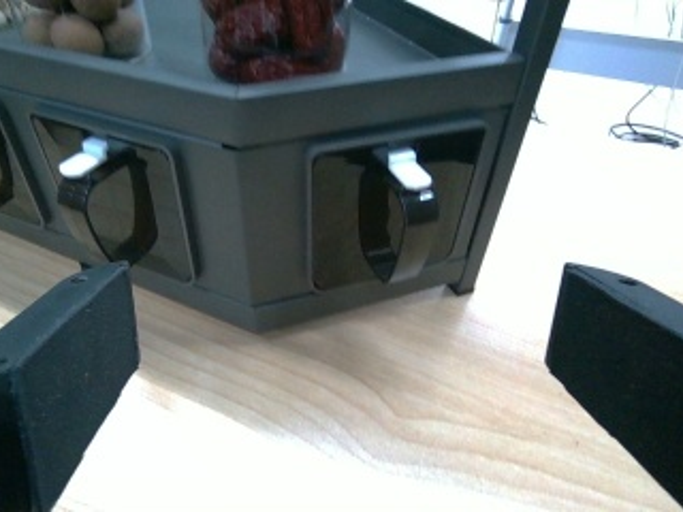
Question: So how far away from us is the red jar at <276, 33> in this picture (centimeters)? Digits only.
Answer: 15.3

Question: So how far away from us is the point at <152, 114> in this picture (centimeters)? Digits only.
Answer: 15.1

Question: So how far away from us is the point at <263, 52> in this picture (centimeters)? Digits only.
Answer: 15.5

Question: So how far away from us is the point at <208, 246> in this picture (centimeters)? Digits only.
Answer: 17.9

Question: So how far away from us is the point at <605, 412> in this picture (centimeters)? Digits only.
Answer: 8.6

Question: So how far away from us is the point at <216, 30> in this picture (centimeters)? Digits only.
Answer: 15.8

